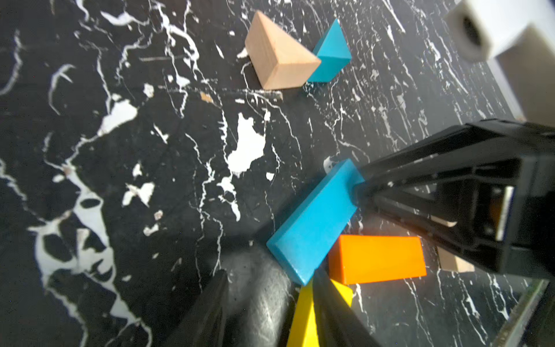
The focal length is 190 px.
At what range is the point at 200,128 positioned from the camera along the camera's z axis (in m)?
0.124

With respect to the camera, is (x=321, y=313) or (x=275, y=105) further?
(x=275, y=105)

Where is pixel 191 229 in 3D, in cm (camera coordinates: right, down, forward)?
(-4.4, 3.2, 10.8)

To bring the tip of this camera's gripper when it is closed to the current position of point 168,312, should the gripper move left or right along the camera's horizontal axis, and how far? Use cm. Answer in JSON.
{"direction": "left", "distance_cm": 5.0}

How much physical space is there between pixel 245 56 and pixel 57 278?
0.533ft

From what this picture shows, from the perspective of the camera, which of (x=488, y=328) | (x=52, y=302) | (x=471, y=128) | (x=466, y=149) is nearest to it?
(x=52, y=302)

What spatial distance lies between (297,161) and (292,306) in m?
0.090

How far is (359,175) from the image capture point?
0.153 metres

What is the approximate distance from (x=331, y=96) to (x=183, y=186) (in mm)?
151

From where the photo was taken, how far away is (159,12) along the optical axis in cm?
13.4

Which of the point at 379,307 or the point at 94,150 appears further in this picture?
the point at 379,307

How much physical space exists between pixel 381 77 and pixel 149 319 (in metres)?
0.293

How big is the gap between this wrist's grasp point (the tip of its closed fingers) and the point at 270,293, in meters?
0.029

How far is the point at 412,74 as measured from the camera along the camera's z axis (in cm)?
27.3

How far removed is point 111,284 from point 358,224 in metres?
0.160

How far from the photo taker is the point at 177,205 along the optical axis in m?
0.108

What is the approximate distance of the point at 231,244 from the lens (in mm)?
114

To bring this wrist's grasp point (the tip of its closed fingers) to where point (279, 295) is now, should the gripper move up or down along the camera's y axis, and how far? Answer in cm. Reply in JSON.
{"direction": "down", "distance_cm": 2.2}

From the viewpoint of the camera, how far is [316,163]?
15.7 cm

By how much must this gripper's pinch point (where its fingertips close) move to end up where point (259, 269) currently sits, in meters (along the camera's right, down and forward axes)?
(-0.007, 0.006, 0.022)

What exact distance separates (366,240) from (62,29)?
0.720ft

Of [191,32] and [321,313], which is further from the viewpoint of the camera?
[191,32]

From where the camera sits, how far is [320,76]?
0.572 ft

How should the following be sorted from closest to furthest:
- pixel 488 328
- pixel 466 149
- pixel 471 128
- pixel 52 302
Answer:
pixel 52 302
pixel 466 149
pixel 471 128
pixel 488 328

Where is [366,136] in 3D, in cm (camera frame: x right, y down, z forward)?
(9.4, -2.9, 19.3)

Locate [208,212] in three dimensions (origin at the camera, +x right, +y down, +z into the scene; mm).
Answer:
(-37, 24, 114)

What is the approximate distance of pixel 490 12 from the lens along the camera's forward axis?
0.287 feet
